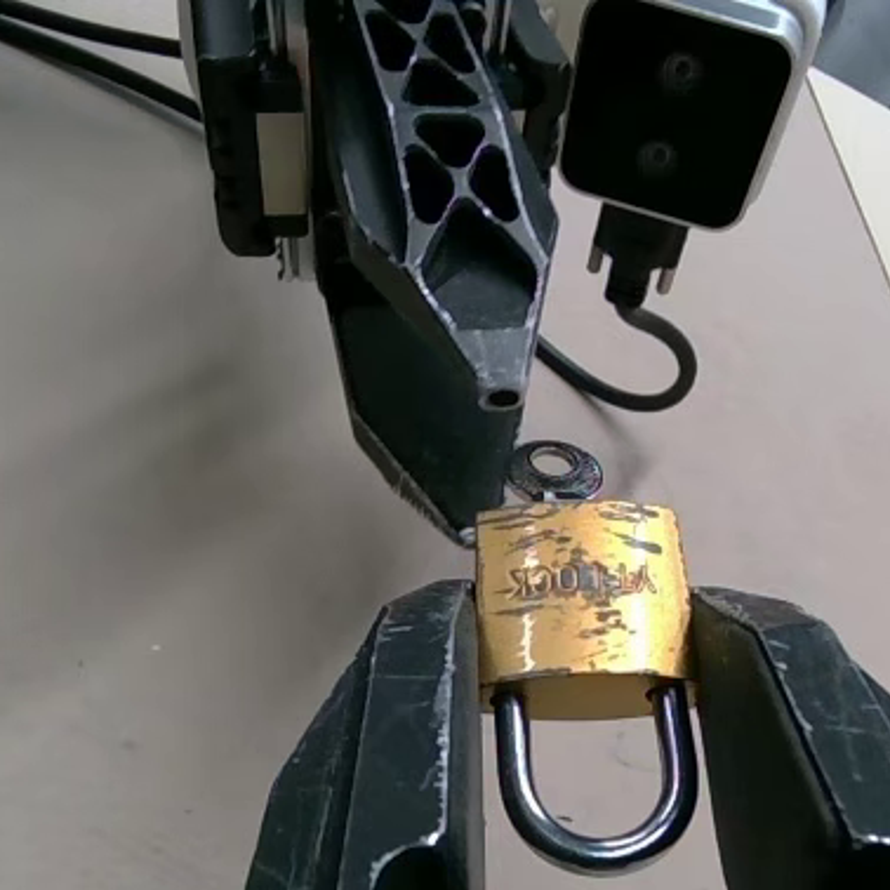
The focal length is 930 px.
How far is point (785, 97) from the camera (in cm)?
17.4
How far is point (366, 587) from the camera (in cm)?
22.4
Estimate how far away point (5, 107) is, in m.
0.256
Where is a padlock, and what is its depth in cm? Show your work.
Pixel: (582, 589)
Edges: (579, 503), (594, 873)
Size in the image = sqrt((594 - 579)^2 + (873 - 503)^2) = 370 px
True size: about 3.8 cm
Depth = focal length * true size / size in the image = 930 * 3.8 / 370 = 9.6 cm
